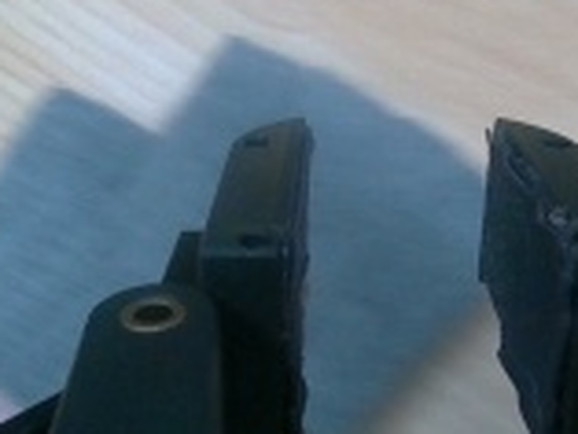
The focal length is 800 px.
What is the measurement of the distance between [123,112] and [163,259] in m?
0.050

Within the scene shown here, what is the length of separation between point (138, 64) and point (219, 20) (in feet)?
0.085

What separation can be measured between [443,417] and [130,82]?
0.374ft

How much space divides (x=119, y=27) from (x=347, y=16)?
63 mm

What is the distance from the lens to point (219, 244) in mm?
77

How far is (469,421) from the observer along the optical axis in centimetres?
16.7

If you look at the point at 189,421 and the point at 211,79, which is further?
the point at 211,79

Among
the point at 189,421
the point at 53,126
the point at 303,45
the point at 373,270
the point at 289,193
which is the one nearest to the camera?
the point at 189,421

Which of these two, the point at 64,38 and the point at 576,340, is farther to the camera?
the point at 64,38

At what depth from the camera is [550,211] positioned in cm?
8.2

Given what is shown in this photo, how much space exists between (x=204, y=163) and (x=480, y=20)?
0.090 m

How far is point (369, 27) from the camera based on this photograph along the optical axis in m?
0.217

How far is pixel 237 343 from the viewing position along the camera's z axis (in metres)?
0.078

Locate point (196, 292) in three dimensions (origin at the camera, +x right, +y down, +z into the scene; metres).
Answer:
(-0.008, 0.007, 0.076)

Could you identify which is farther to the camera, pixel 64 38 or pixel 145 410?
pixel 64 38

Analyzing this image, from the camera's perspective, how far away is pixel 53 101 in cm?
20.6

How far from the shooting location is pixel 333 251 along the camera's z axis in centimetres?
17.3

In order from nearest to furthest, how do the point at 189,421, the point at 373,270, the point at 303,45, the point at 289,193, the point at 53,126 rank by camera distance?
the point at 189,421 < the point at 289,193 < the point at 373,270 < the point at 53,126 < the point at 303,45

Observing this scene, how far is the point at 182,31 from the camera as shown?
217mm

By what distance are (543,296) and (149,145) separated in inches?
4.98

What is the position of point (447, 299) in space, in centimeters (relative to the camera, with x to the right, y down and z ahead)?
(3.3, 1.7, 16.6)

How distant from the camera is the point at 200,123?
0.198 metres

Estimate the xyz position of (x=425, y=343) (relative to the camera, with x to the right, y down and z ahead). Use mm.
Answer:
(28, 25, 163)
